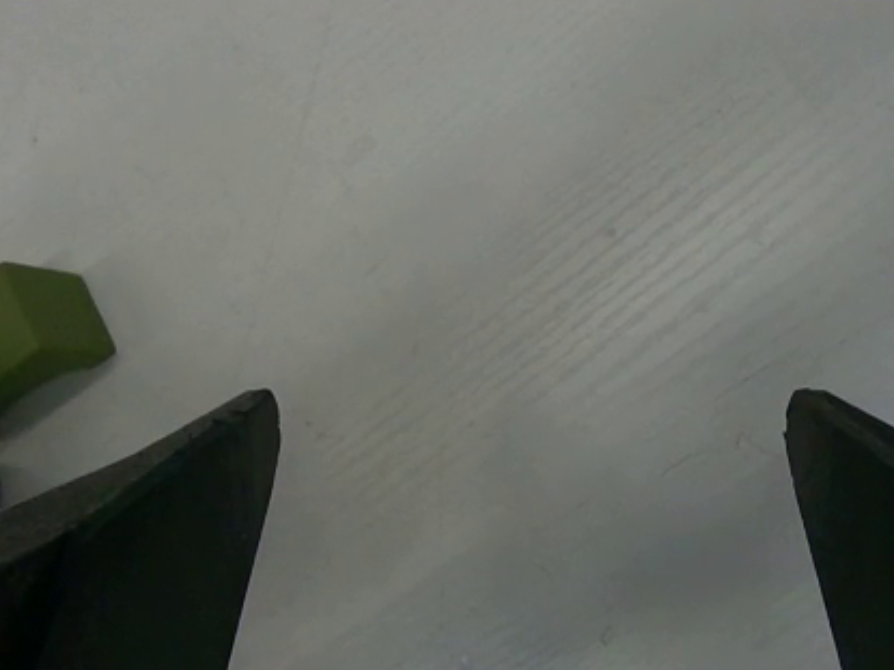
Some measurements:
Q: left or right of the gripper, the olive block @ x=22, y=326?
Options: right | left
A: left
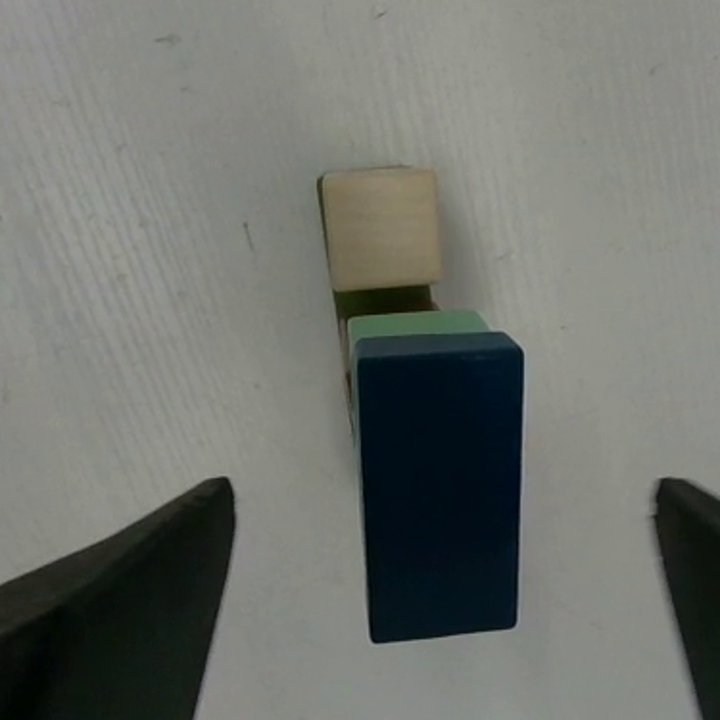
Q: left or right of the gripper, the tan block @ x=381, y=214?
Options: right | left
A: left
